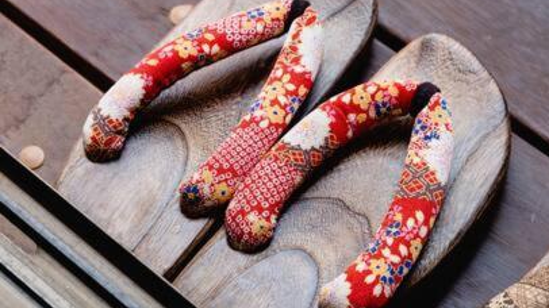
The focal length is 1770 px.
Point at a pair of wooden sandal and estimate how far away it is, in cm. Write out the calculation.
Position in the image: (287, 161)
Edges: (60, 185), (506, 145)
Apparent span = sqrt((506 - 60)**2 + (185 - 145)**2) = 448 px
True span ~ 21.1 cm
Distance = focal length * true span / apparent span = 1770 * 21.1 / 448 = 83.4 cm
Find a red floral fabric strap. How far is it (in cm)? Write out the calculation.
Position in the image: (400, 211)
Edges: (319, 305), (436, 87)
Apparent span = sqrt((436 - 319)**2 + (305 - 87)**2) = 247 px
True span ~ 11.4 cm
Distance = focal length * true span / apparent span = 1770 * 11.4 / 247 = 81.7 cm
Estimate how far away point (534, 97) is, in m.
0.90
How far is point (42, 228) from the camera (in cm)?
73.2
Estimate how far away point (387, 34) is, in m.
0.92
